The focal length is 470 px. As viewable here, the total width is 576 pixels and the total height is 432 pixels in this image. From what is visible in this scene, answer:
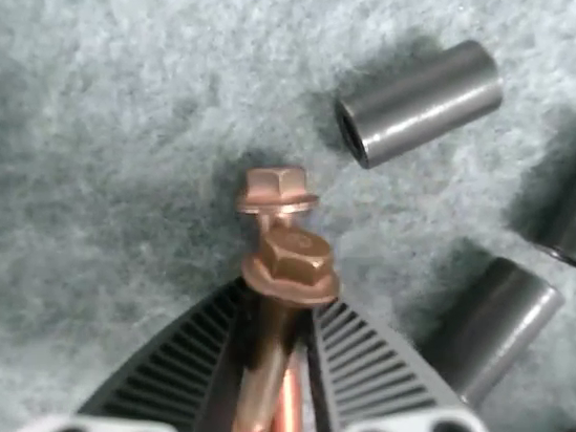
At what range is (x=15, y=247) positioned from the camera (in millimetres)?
106

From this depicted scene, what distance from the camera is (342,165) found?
0.351 ft

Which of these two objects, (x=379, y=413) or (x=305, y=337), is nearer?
(x=379, y=413)

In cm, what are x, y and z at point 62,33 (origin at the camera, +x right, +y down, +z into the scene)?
(-4.8, -3.9, 10.1)

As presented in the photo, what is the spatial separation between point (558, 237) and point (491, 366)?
0.109 ft

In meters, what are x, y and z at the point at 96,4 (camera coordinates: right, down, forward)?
(-0.041, -0.045, 0.101)

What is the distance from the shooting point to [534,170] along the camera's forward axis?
0.358 ft

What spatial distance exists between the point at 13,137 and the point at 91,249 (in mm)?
29

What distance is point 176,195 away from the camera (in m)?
0.106

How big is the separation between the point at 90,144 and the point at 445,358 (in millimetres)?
94

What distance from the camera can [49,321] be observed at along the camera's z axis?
10.8 cm

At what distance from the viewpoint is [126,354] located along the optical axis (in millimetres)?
110

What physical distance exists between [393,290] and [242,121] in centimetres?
5.2

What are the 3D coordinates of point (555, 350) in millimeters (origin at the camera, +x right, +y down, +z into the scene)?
(64, 32, 114)

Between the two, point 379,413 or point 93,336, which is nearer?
point 379,413

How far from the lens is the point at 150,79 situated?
103 millimetres

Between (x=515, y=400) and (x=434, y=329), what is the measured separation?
0.087 ft

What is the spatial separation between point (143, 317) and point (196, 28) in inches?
2.58

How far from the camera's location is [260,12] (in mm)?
103

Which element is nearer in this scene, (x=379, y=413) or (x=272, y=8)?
(x=379, y=413)

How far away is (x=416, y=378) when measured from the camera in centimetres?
8.5
